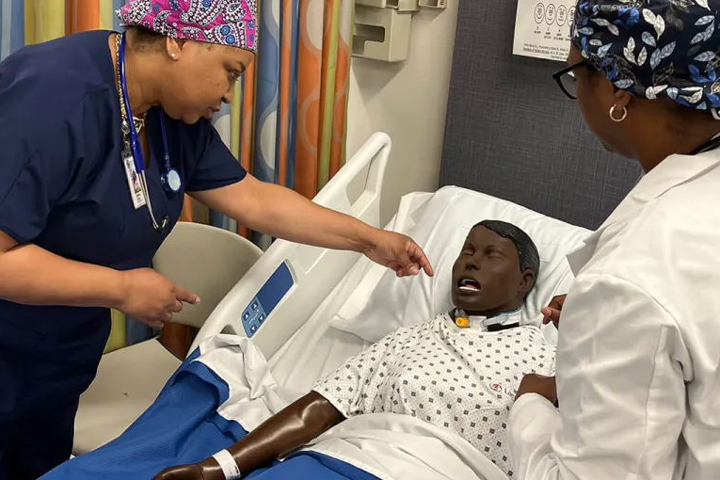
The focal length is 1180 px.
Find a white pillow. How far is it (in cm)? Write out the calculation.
Pixel: (446, 248)
Opposite edges: (331, 322), (585, 230)
Apparent span = √((585 − 331)² + (322 − 230)²) = 270 px
Physical span ≈ 64.8 cm
Depth = focal length × physical span / apparent span = 1180 × 64.8 / 270 = 283.2 cm
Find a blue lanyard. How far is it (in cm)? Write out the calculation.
Pixel: (136, 147)
Opposite edges: (122, 34), (168, 224)
Apparent span = √((168 − 122)² + (224 − 34)²) = 195 px
Physical span ≈ 36.6 cm
Depth = focal length × physical span / apparent span = 1180 × 36.6 / 195 = 221.5 cm
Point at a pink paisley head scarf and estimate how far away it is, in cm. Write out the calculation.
Pixel: (199, 4)
Opposite edges: (121, 8), (255, 8)
Apparent span = 255 − 121 = 134 px
Physical span ≈ 23.4 cm
Depth = focal length × physical span / apparent span = 1180 × 23.4 / 134 = 206.1 cm
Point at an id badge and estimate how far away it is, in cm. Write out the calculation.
Pixel: (134, 181)
Opposite edges: (125, 152), (140, 207)
Apparent span = √((140 − 125)² + (207 − 152)²) = 57 px
Physical span ≈ 10.2 cm
Depth = focal length × physical span / apparent span = 1180 × 10.2 / 57 = 211.2 cm
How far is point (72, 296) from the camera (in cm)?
202.4
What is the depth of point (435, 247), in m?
2.918
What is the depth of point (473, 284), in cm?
259.1
